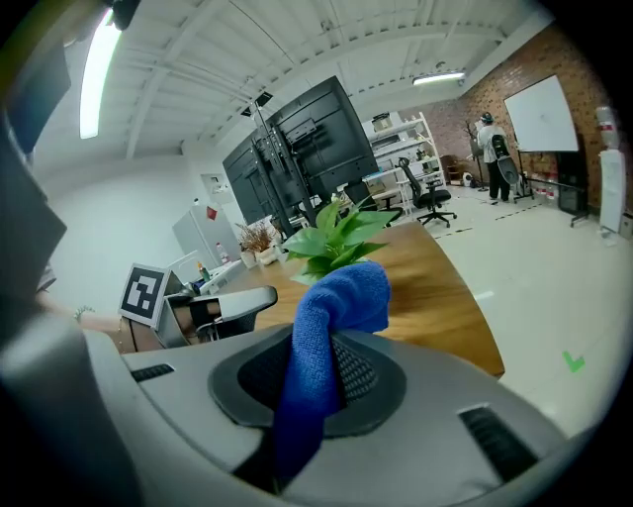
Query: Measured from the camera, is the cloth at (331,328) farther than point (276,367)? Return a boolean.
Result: True
